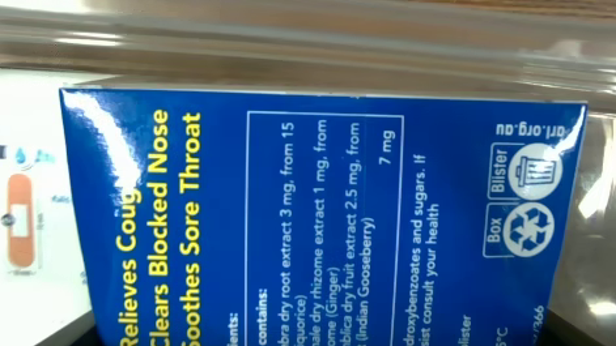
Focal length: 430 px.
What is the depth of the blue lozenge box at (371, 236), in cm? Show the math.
Real span ≈ 7.6 cm
Opposite edges: (80, 236), (563, 236)
Apparent span = 563 − 80 = 483 px
Distance from the camera = focal length × real span ÷ apparent span = 430 × 7.6 ÷ 483 = 6.8 cm
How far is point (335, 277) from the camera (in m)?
0.07
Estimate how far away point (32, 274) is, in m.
0.10
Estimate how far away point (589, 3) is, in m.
0.15
